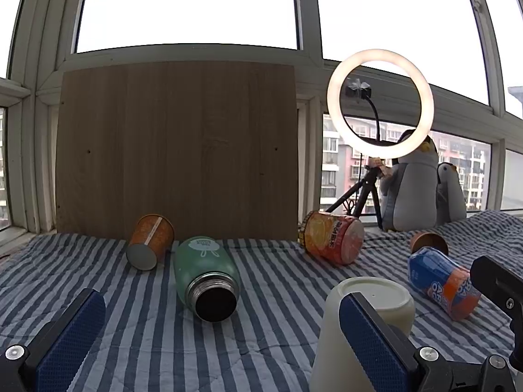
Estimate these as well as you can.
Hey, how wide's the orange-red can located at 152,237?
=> Approximately 0.059 m.
